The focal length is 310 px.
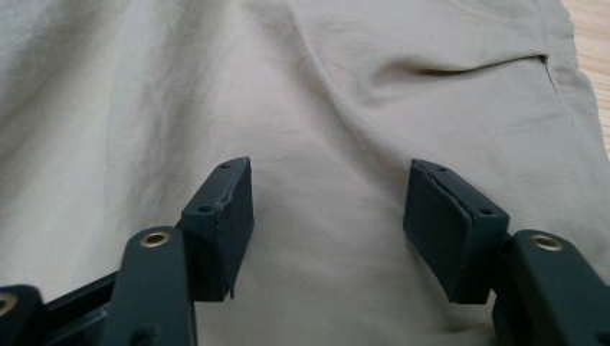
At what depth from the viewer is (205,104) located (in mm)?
121

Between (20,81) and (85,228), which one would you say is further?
(20,81)

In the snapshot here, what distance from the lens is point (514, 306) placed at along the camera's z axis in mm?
63

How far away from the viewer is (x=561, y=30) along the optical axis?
16.1cm

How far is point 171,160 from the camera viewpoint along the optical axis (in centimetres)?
10.7

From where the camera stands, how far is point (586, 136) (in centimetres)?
12.8

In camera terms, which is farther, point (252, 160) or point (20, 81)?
point (20, 81)

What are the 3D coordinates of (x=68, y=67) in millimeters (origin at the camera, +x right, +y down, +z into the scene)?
(-108, -48, 142)

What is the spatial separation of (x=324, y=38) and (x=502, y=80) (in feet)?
0.280

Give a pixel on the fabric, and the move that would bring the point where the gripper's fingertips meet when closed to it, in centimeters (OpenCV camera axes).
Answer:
[331, 189], offset (0.0, -0.1, -1.0)

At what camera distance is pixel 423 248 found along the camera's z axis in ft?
0.283

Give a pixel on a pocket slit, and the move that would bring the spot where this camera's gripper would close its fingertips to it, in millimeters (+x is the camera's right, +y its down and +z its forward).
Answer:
(476, 68), offset (71, -55, 32)

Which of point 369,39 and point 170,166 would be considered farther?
point 369,39

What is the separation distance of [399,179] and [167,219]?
75mm

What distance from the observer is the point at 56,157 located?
0.410ft

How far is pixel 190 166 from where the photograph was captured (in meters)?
0.107

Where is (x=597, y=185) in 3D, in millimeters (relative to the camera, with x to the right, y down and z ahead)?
(112, 5, 118)

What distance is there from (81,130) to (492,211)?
0.143 metres

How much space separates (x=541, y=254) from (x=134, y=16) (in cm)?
18.6
